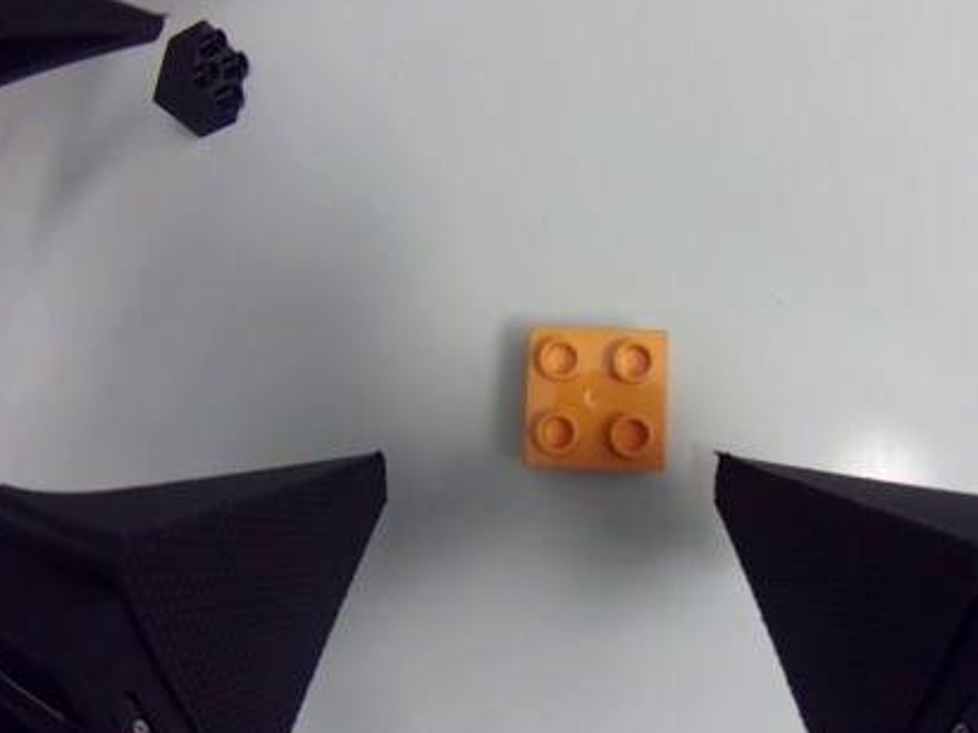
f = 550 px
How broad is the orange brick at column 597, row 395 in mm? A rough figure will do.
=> roughly 32 mm
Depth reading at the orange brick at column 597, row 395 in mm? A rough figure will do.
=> roughly 119 mm
